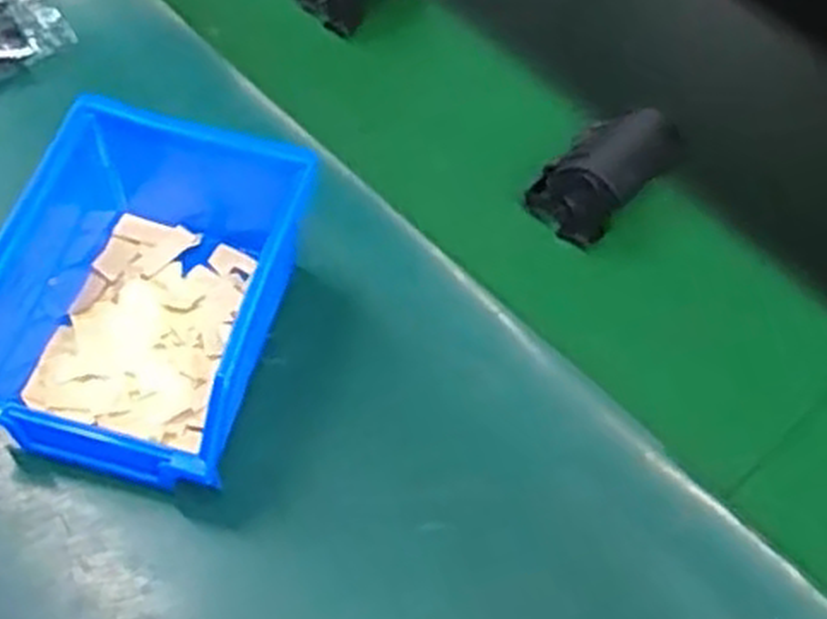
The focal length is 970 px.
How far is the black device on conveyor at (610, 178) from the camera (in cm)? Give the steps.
Endpoints: (662, 113), (548, 227)
True size: about 8.2 cm
Size in pixels = sqrt((662 - 548)^2 + (227 - 113)^2) = 161 px
Depth = focal length * true size / size in pixels = 970 * 8.2 / 161 = 49.4 cm
